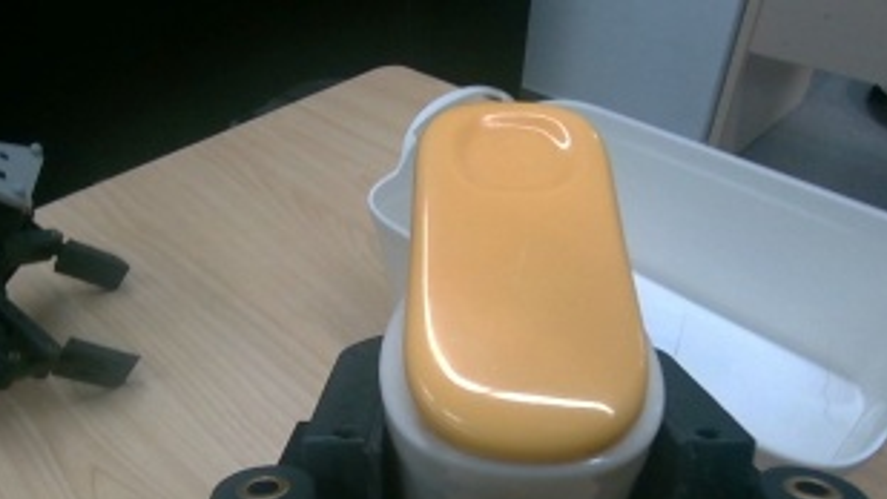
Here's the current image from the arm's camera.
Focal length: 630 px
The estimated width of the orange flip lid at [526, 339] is 2.8 cm.
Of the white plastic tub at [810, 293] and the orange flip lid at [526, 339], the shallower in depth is the orange flip lid.
